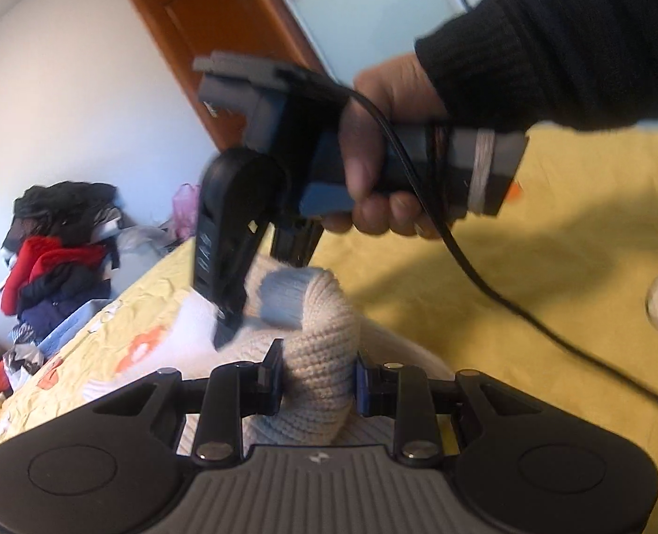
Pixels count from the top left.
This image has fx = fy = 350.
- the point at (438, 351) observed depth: 8.3 in
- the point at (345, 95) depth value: 6.2 in
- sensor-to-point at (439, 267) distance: 10.9 in
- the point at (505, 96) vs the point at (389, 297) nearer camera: The point at (505, 96)
